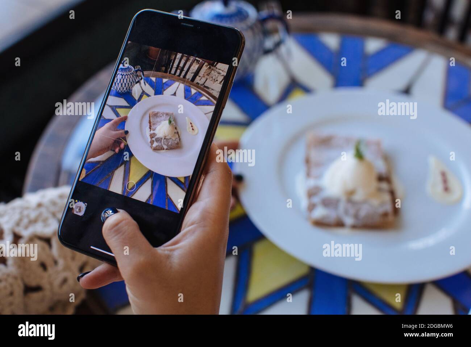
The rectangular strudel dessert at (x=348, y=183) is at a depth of 0.55 meters.
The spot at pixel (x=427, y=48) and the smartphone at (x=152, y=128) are 0.48 meters apart.
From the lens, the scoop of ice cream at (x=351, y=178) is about 0.55 meters away.
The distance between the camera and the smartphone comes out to 0.36 meters.
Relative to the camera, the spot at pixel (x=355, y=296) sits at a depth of 0.47 meters.
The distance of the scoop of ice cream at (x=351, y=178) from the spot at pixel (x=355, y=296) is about 0.12 meters.
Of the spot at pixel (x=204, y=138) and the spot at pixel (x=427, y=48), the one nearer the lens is the spot at pixel (x=204, y=138).
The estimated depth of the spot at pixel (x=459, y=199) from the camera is 0.54 meters.
